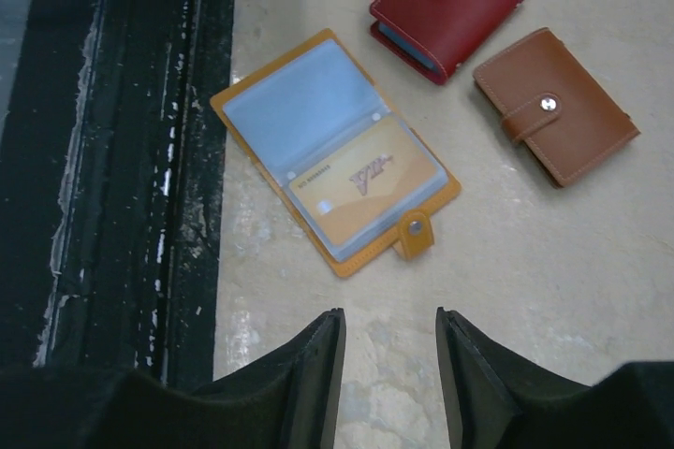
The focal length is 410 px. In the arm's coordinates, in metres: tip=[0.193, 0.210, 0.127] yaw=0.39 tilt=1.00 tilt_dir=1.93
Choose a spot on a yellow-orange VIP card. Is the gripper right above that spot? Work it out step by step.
Yellow-orange VIP card: pixel (379, 167)
Where the gripper would land: (381, 334)
Error right in the picture: about -0.002 m
Error up in the picture: about 0.108 m
Picture right, in the arm's axes = (cos(yaw), sin(yaw)) = (cos(0.39), sin(0.39)) = (0.925, 0.380)
Picture up, in the arm's axes = (-sin(yaw), cos(yaw)) = (-0.380, 0.925)
Move = error right * picture right + error up * picture up = -0.002 * (0.925, 0.380) + 0.108 * (-0.380, 0.925) = (-0.043, 0.099) m
Target = tip + move = (0.193, 0.210) + (-0.043, 0.099) = (0.150, 0.309) m
Distance to move = sqrt((-0.043)^2 + 0.099^2) = 0.108 m
Lined up (within 0.02 m)? 0.108 >= 0.02, so no
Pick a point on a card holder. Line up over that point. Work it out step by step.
Card holder: pixel (352, 170)
Where the gripper would land: (381, 334)
Error right in the picture: about -0.020 m
Error up in the picture: about 0.106 m
Picture right, in the arm's axes = (cos(yaw), sin(yaw)) = (cos(0.39), sin(0.39)) = (0.925, 0.380)
Picture up, in the arm's axes = (-sin(yaw), cos(yaw)) = (-0.380, 0.925)
Move = error right * picture right + error up * picture up = -0.020 * (0.925, 0.380) + 0.106 * (-0.380, 0.925) = (-0.059, 0.090) m
Target = tip + move = (0.193, 0.210) + (-0.059, 0.090) = (0.134, 0.300) m
Distance to move = sqrt((-0.059)^2 + 0.090^2) = 0.108 m
Lined up already (within 0.02 m)? 0.108 >= 0.02, so no
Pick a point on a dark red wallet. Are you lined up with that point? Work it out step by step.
Dark red wallet: pixel (434, 32)
Where the gripper would land: (381, 334)
Error right in the picture: about 0.036 m
Error up in the picture: about 0.207 m
Picture right, in the arm's axes = (cos(yaw), sin(yaw)) = (cos(0.39), sin(0.39)) = (0.925, 0.380)
Picture up, in the arm's axes = (-sin(yaw), cos(yaw)) = (-0.380, 0.925)
Move = error right * picture right + error up * picture up = 0.036 * (0.925, 0.380) + 0.207 * (-0.380, 0.925) = (-0.045, 0.205) m
Target = tip + move = (0.193, 0.210) + (-0.045, 0.205) = (0.148, 0.415) m
Distance to move = sqrt((-0.045)^2 + 0.205^2) = 0.210 m
Lined up (within 0.02 m)? 0.210 >= 0.02, so no
